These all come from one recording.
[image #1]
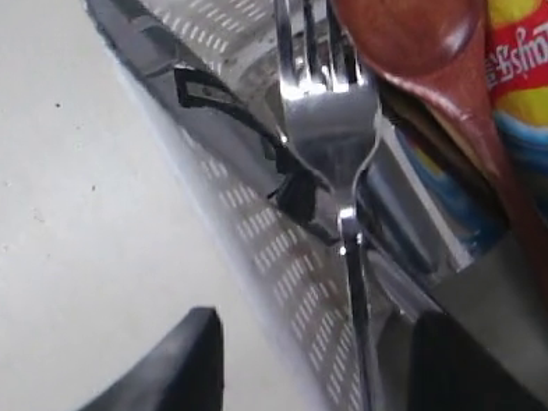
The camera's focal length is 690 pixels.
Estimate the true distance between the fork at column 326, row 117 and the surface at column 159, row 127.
around 4.4 cm
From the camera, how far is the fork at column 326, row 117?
around 18.5 cm
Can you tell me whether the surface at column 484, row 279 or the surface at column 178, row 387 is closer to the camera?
the surface at column 178, row 387
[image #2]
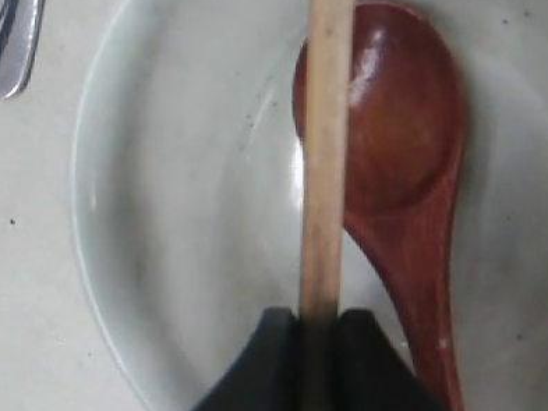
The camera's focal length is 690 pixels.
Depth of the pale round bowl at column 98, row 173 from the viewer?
around 14.4 cm
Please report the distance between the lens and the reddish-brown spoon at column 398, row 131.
around 14.8 cm
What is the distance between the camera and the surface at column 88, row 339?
around 21.9 cm
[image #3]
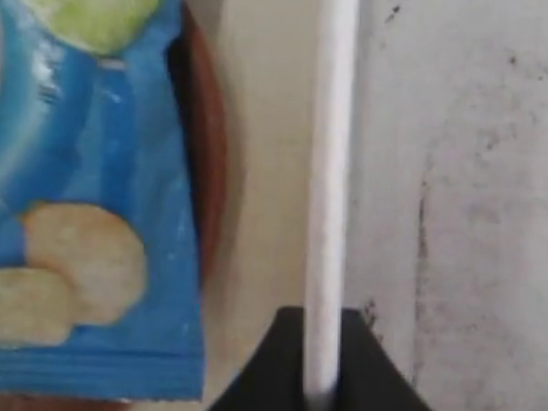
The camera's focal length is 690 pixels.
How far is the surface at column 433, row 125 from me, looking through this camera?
around 16.2 cm
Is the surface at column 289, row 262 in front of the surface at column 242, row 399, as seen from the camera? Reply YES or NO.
NO
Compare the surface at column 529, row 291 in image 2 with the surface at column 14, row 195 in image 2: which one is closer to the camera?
the surface at column 529, row 291 in image 2
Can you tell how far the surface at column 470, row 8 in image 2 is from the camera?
around 15.1 cm
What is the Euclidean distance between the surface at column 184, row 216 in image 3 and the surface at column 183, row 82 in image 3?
around 3.1 cm
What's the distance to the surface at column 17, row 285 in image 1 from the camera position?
around 28.4 cm
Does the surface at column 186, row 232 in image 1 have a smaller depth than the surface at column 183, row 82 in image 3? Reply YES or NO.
NO
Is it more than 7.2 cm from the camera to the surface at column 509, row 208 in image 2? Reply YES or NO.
YES
